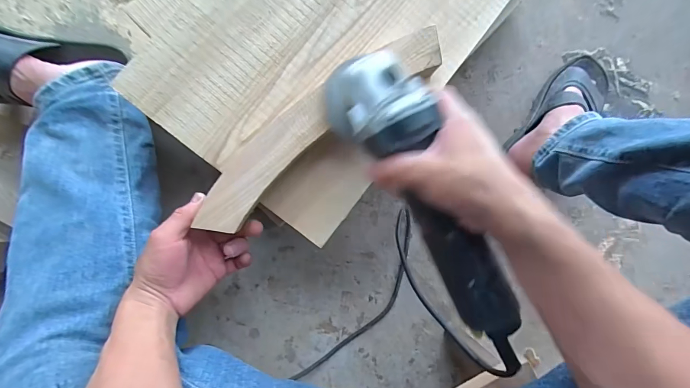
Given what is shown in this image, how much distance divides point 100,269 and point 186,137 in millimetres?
162

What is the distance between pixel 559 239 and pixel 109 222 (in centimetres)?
42.0

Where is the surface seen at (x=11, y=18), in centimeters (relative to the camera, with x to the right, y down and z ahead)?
(-51.3, -27.0, 53.5)

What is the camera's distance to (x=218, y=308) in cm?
54.2

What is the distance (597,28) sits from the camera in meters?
0.62

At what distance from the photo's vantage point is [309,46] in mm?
412

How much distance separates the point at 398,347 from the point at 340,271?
6.10 inches

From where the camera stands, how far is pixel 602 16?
2.040 ft

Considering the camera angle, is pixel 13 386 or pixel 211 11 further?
pixel 211 11

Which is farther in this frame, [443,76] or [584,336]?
[443,76]

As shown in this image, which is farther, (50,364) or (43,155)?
(43,155)

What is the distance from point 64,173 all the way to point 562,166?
59.9cm

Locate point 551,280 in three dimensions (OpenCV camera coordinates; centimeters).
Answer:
(13.8, 5.8, 23.2)

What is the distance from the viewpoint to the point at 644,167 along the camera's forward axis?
36.7 centimetres

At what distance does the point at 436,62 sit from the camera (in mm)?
388

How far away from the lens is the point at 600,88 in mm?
571

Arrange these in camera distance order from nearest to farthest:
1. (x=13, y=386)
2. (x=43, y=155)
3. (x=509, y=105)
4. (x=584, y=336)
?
(x=584, y=336) → (x=13, y=386) → (x=43, y=155) → (x=509, y=105)

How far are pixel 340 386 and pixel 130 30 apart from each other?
653 millimetres

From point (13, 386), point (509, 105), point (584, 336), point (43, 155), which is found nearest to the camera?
point (584, 336)

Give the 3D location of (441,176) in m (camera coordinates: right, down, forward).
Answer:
(0.072, -0.013, 0.257)

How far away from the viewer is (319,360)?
1.781 ft

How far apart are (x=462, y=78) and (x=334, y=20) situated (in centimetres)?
27.4

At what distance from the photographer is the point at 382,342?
0.56 m
